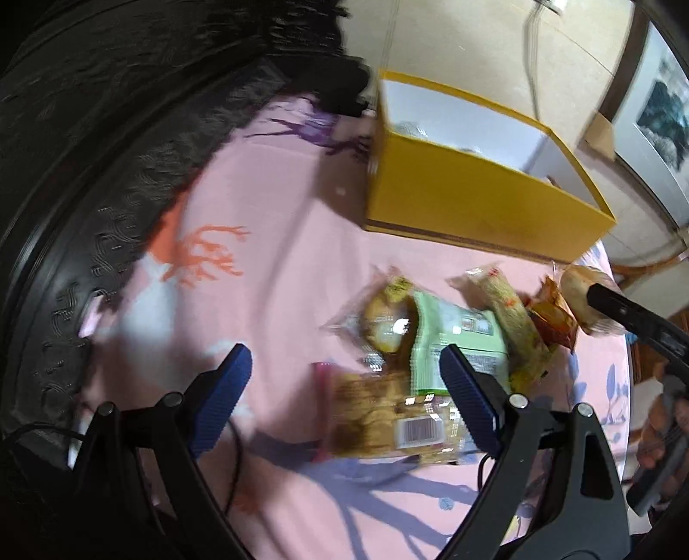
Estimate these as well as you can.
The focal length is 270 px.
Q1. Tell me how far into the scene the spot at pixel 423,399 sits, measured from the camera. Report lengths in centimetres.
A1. 16.0 centimetres

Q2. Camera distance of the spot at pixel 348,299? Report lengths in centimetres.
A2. 24.3 centimetres

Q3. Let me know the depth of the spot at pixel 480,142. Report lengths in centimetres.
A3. 37.7 centimetres

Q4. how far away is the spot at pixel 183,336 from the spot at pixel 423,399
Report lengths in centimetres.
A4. 20.0 centimetres

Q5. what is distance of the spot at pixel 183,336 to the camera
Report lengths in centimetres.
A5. 19.7 centimetres

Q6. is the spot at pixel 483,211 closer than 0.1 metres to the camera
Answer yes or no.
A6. no

